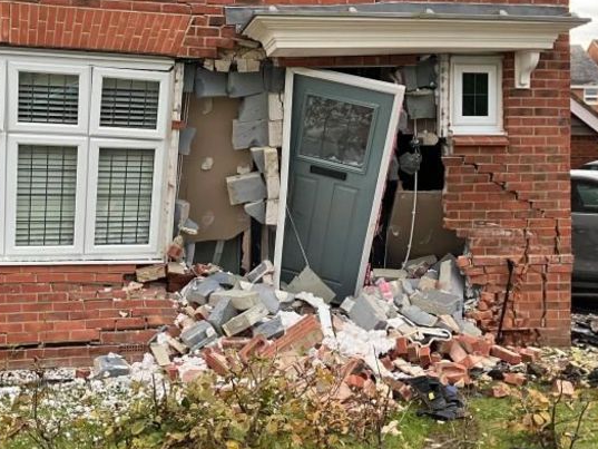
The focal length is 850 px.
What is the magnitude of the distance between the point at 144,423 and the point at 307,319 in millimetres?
2824

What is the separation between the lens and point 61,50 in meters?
6.36

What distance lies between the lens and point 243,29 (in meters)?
6.63

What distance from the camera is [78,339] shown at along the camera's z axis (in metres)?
6.52

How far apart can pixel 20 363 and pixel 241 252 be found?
2.06 m

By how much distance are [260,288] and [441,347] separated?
4.82ft

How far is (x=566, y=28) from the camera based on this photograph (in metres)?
6.92

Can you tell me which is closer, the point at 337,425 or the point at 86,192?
the point at 337,425

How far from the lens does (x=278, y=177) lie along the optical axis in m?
7.05

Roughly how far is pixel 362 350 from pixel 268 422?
9.82ft

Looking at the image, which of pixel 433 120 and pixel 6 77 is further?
pixel 433 120

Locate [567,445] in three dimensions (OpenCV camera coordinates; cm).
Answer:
(145, 120, 482)

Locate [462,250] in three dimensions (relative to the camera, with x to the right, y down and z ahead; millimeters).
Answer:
(1445, 224, 7706)

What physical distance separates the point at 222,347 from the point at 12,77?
2562 mm

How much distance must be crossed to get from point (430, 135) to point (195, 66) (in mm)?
2076

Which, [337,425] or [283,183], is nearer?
[337,425]

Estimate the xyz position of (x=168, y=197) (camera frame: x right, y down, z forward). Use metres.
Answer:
(-1.05, -0.22, 6.81)

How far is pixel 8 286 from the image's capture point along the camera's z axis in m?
6.40

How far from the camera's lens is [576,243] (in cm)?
1009

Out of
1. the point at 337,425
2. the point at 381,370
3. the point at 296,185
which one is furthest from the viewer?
the point at 296,185

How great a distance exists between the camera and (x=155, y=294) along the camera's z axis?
267 inches

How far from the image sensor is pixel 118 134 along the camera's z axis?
21.7 ft

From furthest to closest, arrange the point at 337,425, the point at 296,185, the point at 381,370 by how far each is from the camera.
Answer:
the point at 296,185 → the point at 381,370 → the point at 337,425
